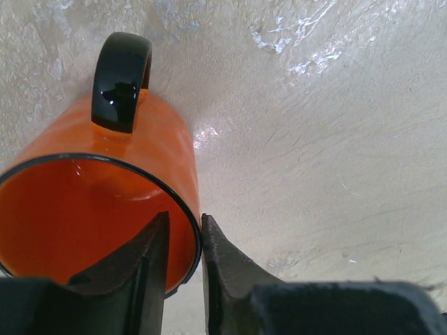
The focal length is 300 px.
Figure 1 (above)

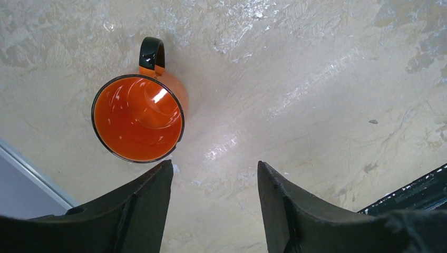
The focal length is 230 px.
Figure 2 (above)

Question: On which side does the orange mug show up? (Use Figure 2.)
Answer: Left.

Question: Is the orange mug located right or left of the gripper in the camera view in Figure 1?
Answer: Left.

